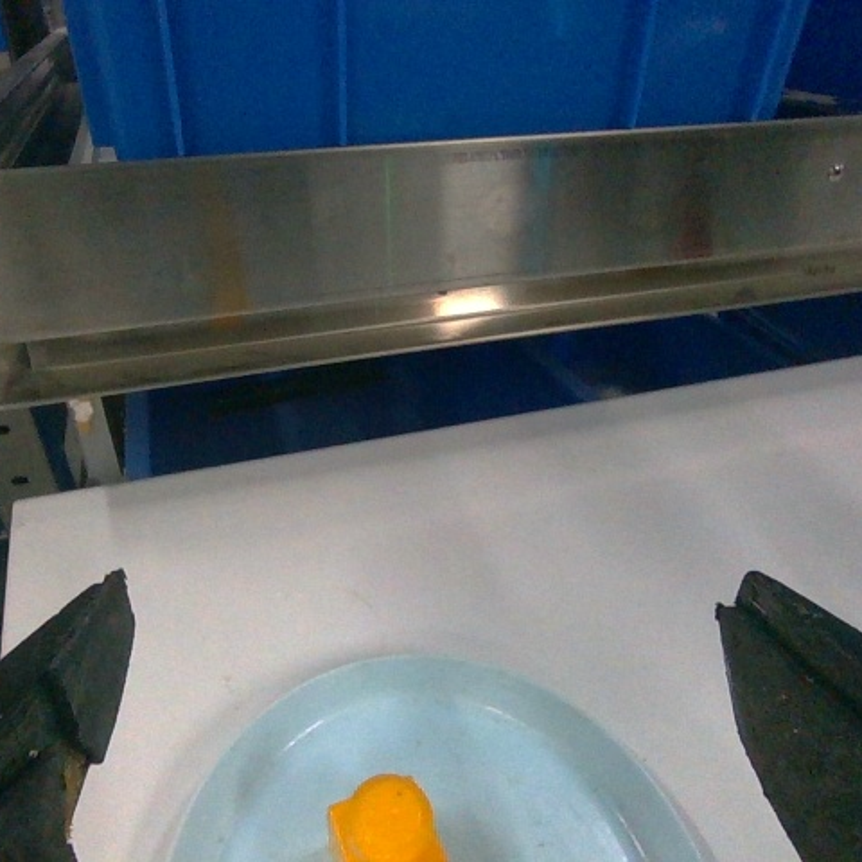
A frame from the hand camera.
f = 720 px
Input: Which side of the fingers is the blue bin at [180, 76] on, and how far over? Round it.
Output: 3in left
Input: Teleop check — nudging the hand 5in forward, would it still be short of the blue bin at [180, 76]? True or false?
Output: true
Input: If the hand keeps moving straight where it points, how far until the fingertips are level with the glossy orange-yellow plastic brick? Round it.
Output: ~2in
Input: Before approaching the glossy orange-yellow plastic brick, how far must I move horizontally and vertically to be lined up? Round it.
Output: 0in left; 5in down
